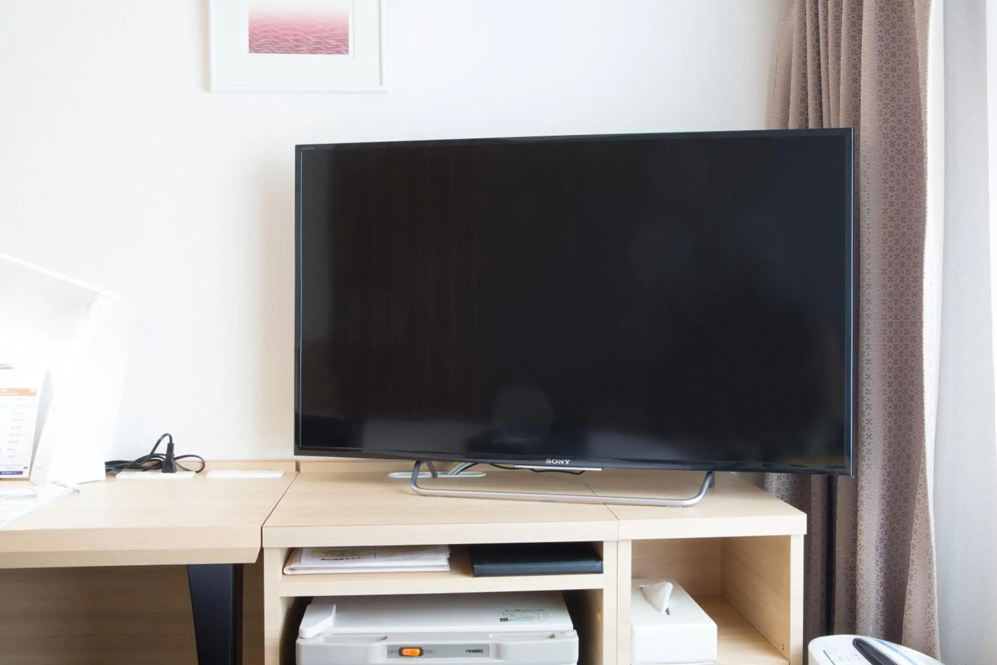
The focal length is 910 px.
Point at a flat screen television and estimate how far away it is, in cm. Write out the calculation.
Location: (581, 301)
Edge pixels: (298, 297), (852, 301)
Apparent size = sqrt((852 - 298)**2 + (301 - 297)**2) = 554 px
Actual size ~ 100.6 cm
Distance = focal length * actual size / apparent size = 910 * 100.6 / 554 = 165.2 cm
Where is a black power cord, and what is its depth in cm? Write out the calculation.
Location: (156, 460)
Edge pixels: (104, 465), (203, 458)
Apparent size = sqrt((203 - 104)**2 + (465 - 458)**2) = 99 px
Actual size ~ 20.2 cm
Distance = focal length * actual size / apparent size = 910 * 20.2 / 99 = 185.7 cm
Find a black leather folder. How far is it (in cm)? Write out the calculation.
Location: (534, 558)
Edge pixels: (471, 559), (600, 558)
Apparent size = sqrt((600 - 471)**2 + (559 - 558)**2) = 129 px
Actual size ~ 21.9 cm
Distance = focal length * actual size / apparent size = 910 * 21.9 / 129 = 154.5 cm
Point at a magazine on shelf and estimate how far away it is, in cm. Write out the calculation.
Location: (368, 559)
Edge pixels: (288, 561), (448, 557)
Apparent size = sqrt((448 - 288)**2 + (561 - 557)**2) = 160 px
Actual size ~ 27.0 cm
Distance = focal length * actual size / apparent size = 910 * 27.0 / 160 = 153.6 cm
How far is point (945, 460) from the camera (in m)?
1.550
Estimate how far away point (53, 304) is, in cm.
185.7
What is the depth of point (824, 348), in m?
1.582
